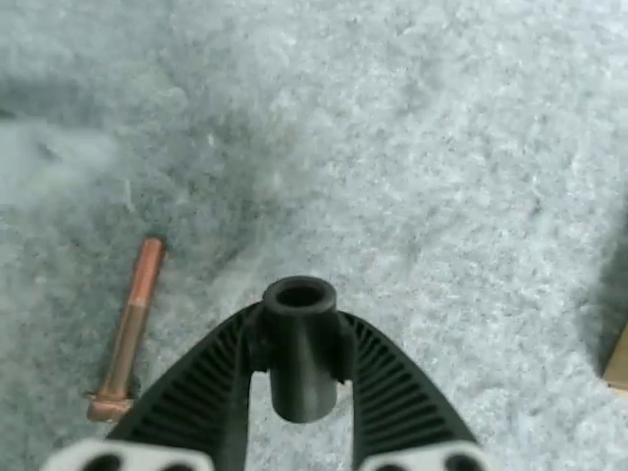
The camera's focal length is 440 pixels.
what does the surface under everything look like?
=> It's a mottled grey surface, a bit like rough concrete or felt.
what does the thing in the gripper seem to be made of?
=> It looks like black plastic or rubber.
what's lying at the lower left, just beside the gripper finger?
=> a copper-coloured bolt
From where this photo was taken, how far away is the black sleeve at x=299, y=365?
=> Approximately 11.3cm
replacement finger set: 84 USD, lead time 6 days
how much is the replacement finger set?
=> 84 USD
